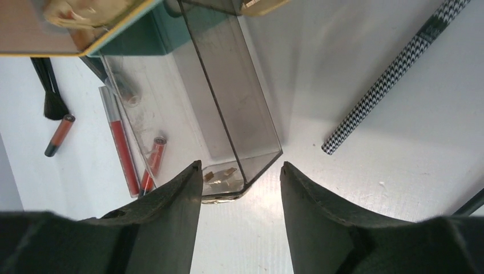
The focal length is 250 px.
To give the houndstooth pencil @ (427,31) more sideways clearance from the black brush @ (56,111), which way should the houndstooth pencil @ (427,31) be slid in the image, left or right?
Right.
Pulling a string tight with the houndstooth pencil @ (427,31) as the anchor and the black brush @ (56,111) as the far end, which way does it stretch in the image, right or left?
Left.
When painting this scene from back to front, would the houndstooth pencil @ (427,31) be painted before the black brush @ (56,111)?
No.
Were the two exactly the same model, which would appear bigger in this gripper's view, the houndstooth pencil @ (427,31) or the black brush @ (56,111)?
The houndstooth pencil.
